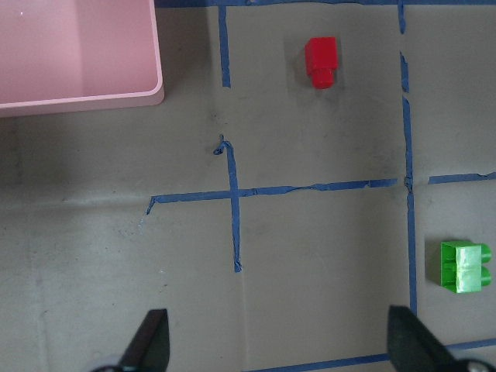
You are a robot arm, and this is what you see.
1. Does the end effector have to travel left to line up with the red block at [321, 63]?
no
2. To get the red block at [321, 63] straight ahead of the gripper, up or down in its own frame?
up
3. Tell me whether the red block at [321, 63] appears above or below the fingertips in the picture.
above
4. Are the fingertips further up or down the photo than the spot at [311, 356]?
up
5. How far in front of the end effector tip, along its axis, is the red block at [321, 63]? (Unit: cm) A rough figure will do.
29
